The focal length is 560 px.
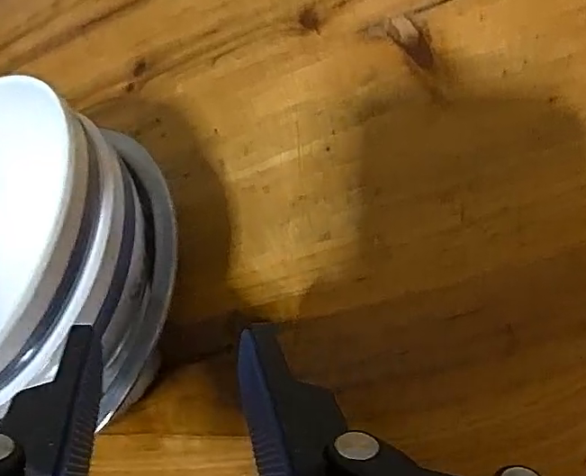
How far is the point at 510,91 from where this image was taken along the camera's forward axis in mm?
174

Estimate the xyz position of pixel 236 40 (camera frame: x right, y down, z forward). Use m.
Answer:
(-0.023, -0.088, 0.236)

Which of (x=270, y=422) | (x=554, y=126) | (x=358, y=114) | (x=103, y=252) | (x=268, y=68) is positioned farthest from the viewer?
(x=268, y=68)

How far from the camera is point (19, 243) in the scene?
0.180 metres

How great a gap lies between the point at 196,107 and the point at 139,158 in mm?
67

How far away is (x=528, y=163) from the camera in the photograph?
0.162m

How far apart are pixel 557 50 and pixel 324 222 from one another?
104 mm

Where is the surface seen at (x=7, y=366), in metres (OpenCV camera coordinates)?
(-0.068, 0.033, 0.119)

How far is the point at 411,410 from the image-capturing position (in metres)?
0.148

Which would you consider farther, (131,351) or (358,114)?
(358,114)

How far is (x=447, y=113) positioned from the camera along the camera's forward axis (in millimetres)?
181

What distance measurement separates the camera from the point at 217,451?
0.535 feet

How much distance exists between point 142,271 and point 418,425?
8.8 centimetres

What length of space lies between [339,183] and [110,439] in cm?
11.9

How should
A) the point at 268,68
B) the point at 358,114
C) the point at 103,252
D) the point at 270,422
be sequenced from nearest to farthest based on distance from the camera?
1. the point at 270,422
2. the point at 103,252
3. the point at 358,114
4. the point at 268,68

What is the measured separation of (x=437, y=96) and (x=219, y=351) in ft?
0.372

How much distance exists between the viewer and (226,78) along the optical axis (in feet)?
0.752

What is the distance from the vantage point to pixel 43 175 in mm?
172

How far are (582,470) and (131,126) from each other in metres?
0.223

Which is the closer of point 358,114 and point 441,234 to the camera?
point 441,234

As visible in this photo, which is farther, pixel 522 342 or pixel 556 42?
pixel 556 42

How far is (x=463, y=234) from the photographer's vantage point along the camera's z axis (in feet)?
0.534

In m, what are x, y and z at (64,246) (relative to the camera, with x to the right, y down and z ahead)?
(-0.055, 0.003, 0.125)
